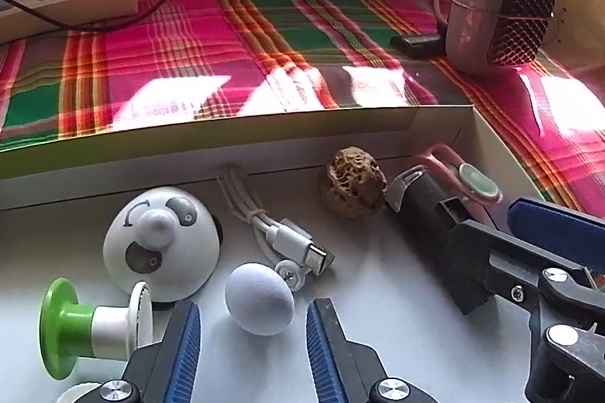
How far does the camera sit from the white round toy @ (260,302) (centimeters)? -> 12.9
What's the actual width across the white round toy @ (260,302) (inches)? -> 1.0
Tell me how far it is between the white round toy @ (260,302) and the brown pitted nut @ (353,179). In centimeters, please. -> 6.3
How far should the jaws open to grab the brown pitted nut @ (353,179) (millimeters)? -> 28
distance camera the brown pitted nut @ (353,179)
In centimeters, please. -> 15.8
